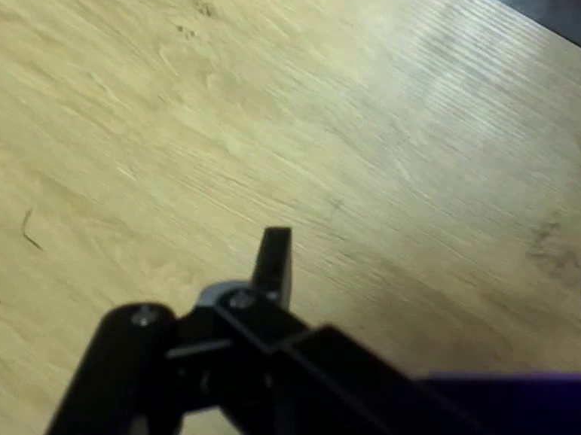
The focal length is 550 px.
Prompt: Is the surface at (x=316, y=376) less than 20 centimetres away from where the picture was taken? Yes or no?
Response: Yes

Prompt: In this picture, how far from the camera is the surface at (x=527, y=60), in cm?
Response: Approx. 39.8 centimetres

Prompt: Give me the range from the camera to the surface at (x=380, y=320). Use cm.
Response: Approx. 44.7 centimetres

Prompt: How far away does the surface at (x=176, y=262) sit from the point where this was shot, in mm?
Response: Approx. 489 millimetres

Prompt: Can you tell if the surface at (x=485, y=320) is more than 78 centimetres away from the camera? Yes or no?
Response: No

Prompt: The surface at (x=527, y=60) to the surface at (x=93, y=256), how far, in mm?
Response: Approx. 398 millimetres

